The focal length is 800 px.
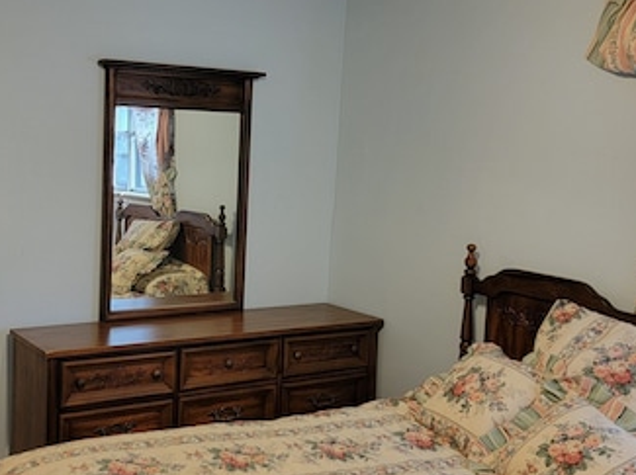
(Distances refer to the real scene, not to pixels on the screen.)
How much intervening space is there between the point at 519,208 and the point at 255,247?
1303 mm

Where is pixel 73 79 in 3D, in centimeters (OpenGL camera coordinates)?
(-105, 68, -332)

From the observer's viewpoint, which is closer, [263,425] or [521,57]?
[263,425]

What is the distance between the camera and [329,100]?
4132 mm

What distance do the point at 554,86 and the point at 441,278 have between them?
3.17 ft

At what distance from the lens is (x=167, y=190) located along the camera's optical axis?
363 centimetres

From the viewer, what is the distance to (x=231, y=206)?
3863 millimetres

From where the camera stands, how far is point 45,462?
88.0 inches

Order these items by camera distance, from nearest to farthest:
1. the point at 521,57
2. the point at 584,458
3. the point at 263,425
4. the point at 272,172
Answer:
1. the point at 584,458
2. the point at 263,425
3. the point at 521,57
4. the point at 272,172

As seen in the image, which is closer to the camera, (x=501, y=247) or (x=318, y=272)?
(x=501, y=247)

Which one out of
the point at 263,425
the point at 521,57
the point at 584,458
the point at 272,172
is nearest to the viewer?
the point at 584,458

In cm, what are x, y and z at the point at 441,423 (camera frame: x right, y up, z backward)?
(40, -61, -274)

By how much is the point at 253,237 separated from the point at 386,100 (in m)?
0.93

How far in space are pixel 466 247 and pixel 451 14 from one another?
102 cm

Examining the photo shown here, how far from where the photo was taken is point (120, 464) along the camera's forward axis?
2254 mm

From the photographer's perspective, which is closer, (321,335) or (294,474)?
(294,474)

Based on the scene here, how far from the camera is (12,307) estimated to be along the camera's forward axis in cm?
329

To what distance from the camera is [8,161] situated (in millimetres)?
3200

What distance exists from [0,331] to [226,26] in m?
1.73

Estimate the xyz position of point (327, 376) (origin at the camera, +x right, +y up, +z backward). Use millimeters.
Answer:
(38, -647, -3791)

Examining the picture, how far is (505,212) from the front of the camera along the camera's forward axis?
11.1ft

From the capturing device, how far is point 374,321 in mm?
3885

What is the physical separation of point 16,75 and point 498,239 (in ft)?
6.90
